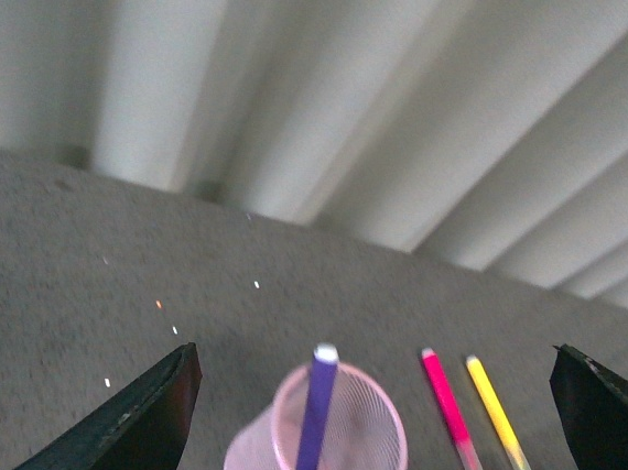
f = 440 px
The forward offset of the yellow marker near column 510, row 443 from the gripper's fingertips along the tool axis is 22.3 cm.
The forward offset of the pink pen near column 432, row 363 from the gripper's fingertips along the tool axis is 27.3 cm.
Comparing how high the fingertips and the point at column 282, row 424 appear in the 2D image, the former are higher.
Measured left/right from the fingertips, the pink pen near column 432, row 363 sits 9.6 cm to the right.
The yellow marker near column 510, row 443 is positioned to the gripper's right.
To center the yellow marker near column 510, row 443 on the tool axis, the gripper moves 17.5 cm to the right and 30.9 cm down.
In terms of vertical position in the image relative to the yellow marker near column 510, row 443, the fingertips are further up.
